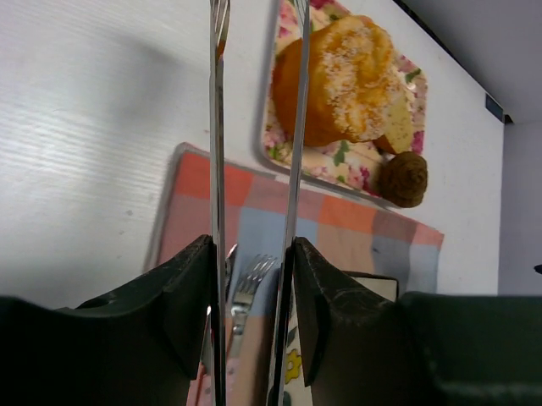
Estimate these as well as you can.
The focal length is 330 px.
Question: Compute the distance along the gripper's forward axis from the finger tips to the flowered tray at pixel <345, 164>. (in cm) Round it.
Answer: 22 cm forward.

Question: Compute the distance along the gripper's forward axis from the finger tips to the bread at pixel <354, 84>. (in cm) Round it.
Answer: 19 cm forward.

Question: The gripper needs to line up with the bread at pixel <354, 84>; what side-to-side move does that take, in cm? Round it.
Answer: 8 cm right or so.

